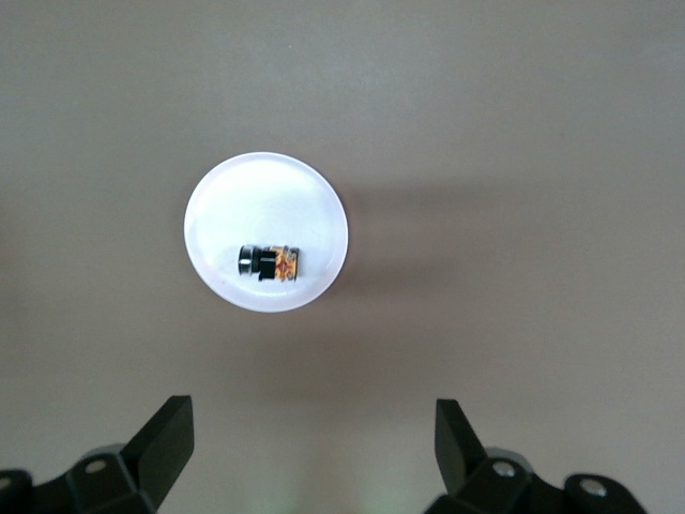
The real width of the plate located at <262, 198> is roughly 18.4 centimeters.
The distance from the camera to the plate located at <262, 198> is 47.3 centimeters.
